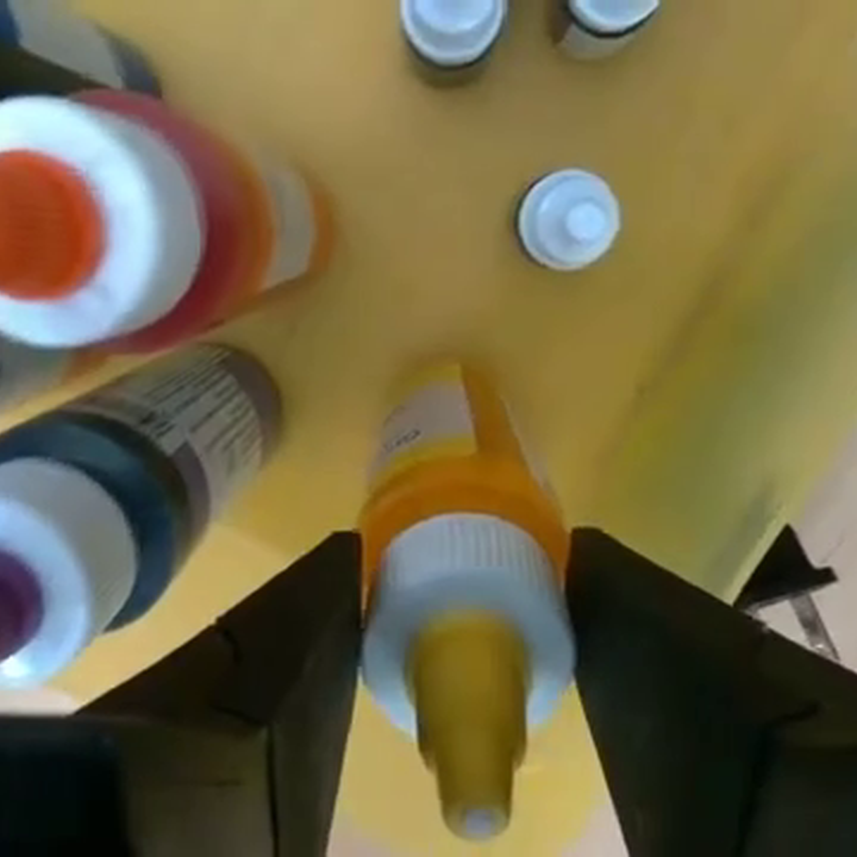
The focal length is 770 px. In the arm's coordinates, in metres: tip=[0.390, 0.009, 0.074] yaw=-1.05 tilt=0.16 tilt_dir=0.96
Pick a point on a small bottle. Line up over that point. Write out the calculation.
Small bottle: pixel (463, 524)
Going straight down, the gripper lands at: (468, 571)
Error right in the picture ~ -0.002 m
Error up in the picture ~ 0.011 m
Picture right, in the arm's axes = (cos(yaw), sin(yaw)) = (cos(-1.05), sin(-1.05)) = (0.498, -0.867)
Picture up, in the arm's axes = (-sin(yaw), cos(yaw)) = (0.867, 0.498)
Move = error right * picture right + error up * picture up = -0.002 * (0.498, -0.867) + 0.011 * (0.867, 0.498) = (0.009, 0.007) m
New position = tip + move = (0.390, 0.009) + (0.009, 0.007) = (0.399, 0.016) m
Distance to move = sqrt(0.009**2 + 0.007**2) = 0.011 m
Lined up before moving (within 0.02 m)? 0.011 < 0.02, so yes
